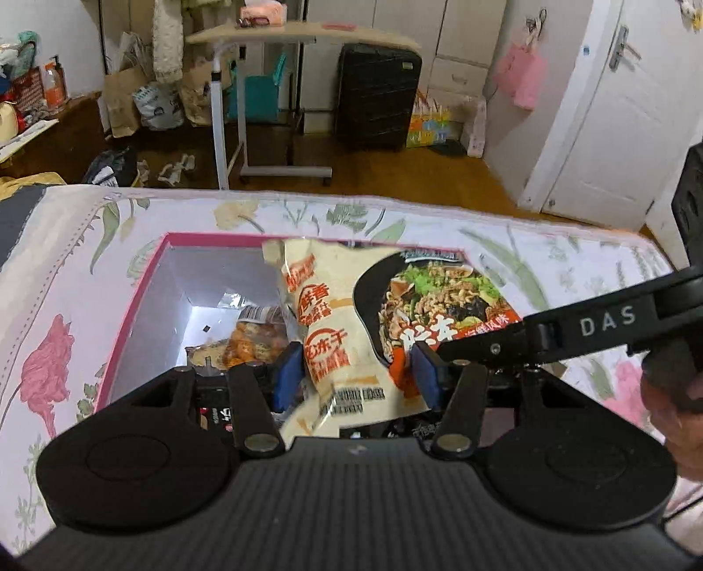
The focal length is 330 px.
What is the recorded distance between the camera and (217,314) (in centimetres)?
33.4

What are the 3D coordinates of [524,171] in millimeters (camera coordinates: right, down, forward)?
(782, -464, 1328)

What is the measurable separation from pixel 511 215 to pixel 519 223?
35.49 inches

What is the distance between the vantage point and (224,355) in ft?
0.894

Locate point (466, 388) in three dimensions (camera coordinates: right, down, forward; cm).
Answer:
(3.1, 3.2, 8.4)

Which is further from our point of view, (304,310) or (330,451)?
(304,310)

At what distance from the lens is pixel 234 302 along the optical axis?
33.5 cm

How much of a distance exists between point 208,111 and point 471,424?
1.456 m

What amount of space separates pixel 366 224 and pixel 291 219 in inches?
4.28

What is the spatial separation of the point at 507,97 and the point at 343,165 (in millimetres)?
917

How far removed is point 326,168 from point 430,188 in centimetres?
46.6

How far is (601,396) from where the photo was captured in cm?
30.8

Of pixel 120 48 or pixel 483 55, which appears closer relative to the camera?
pixel 120 48

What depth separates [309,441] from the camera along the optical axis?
61mm

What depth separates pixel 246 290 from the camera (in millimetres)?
323

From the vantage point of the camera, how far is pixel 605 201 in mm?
1326

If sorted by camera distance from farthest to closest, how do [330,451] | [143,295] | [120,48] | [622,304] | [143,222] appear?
[120,48] → [143,222] → [143,295] → [622,304] → [330,451]

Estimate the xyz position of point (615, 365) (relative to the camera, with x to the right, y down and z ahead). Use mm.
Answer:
(363, 132, 339)

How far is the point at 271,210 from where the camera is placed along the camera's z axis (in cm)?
47.5

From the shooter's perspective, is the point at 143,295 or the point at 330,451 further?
the point at 143,295

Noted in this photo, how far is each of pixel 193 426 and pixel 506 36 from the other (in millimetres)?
1938

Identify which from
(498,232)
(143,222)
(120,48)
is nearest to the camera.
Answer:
(143,222)

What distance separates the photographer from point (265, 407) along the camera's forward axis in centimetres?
7.6
